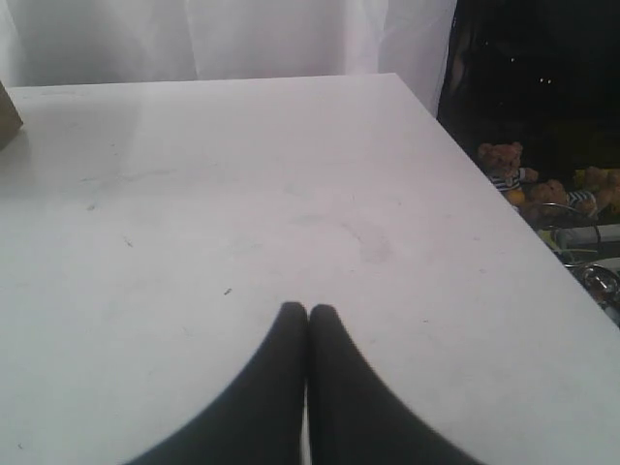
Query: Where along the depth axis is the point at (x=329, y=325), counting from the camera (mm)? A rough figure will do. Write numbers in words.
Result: one hundred five millimetres
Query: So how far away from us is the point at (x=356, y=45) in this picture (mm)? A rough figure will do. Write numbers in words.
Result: seven hundred eighty-two millimetres
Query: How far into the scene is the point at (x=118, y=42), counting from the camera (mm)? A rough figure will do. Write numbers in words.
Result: seven hundred twenty-one millimetres
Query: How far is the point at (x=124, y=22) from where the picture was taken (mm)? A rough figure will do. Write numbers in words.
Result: seven hundred eight millimetres
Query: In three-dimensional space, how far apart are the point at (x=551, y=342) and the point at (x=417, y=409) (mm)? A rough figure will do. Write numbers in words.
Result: one hundred seven millimetres
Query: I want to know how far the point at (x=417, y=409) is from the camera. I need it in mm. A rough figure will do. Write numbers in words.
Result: two hundred seventy-two millimetres
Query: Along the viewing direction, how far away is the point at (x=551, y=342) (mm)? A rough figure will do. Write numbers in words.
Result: three hundred twelve millimetres
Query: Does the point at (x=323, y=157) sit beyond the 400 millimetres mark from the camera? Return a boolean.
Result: true
